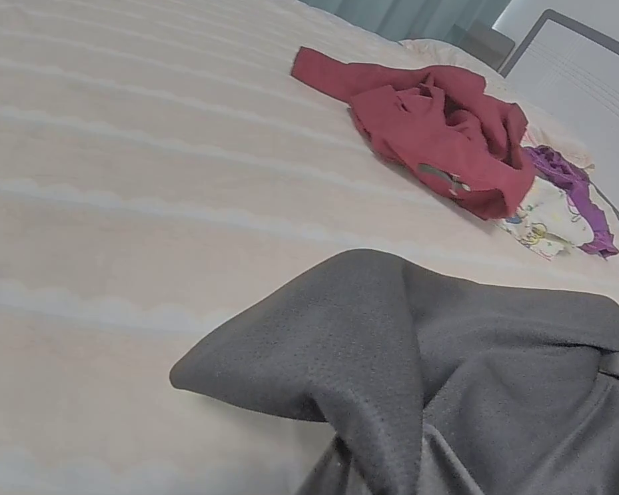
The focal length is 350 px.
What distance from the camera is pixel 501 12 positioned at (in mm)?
1325

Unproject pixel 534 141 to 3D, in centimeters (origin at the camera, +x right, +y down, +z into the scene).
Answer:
(58.3, -28.9, 76.4)

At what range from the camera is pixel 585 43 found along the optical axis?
860mm

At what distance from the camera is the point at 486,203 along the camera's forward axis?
1.096ft

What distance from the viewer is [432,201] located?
350mm

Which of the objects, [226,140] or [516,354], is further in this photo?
[226,140]

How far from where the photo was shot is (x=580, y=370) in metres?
0.140

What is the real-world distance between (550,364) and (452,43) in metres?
1.837

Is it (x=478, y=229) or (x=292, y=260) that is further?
(x=478, y=229)

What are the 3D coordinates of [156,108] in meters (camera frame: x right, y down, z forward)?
(-0.139, -0.121, 0.291)

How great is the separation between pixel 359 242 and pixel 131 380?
178mm

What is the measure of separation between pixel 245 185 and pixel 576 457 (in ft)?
0.878

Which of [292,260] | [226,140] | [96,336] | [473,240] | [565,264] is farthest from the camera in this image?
[565,264]

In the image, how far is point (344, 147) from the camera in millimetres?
360

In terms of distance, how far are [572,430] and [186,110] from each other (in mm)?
368

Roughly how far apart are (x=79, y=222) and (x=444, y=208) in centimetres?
32.4

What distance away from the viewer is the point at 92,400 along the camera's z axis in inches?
5.15

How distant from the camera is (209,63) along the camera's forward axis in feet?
1.296

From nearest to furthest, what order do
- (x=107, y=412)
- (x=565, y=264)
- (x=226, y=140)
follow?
1. (x=107, y=412)
2. (x=226, y=140)
3. (x=565, y=264)

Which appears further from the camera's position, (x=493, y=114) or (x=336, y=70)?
(x=336, y=70)

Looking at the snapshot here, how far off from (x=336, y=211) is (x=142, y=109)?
192 mm

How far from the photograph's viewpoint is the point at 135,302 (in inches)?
6.66

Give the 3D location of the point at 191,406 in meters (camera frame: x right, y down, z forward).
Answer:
(-0.054, 0.069, 0.145)
